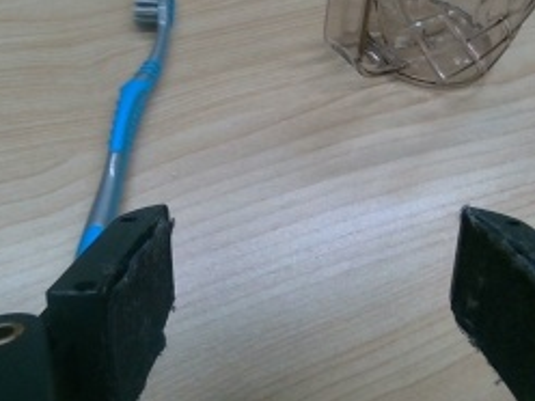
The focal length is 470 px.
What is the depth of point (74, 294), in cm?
6.6
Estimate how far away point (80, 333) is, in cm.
6.7
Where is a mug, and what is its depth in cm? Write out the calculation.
Position in the image: (432, 18)
Endpoints: (324, 20), (525, 20)
Size in the image = 525 − 324 = 201 px
Actual size ≈ 8.2 cm
Depth = focal length × actual size ÷ size in the image = 470 × 8.2 ÷ 201 = 19.2 cm
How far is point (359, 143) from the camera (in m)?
0.19
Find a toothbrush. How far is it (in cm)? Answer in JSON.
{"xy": [126, 123], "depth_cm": 17.4}
